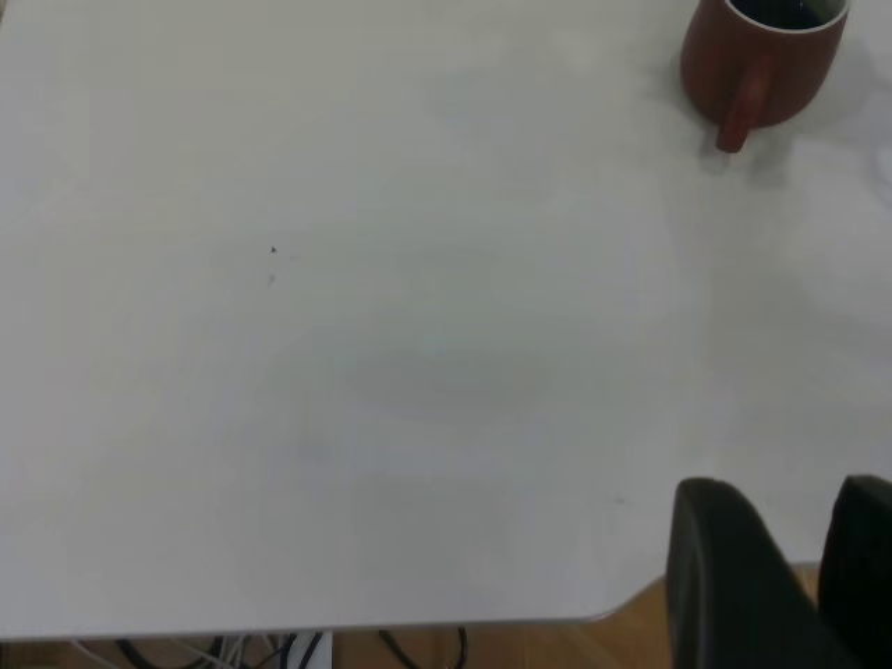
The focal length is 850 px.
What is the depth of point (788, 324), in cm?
51.7
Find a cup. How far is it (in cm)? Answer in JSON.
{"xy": [765, 57], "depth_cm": 50.9}
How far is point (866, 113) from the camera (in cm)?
58.4
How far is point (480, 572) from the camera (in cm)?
45.7
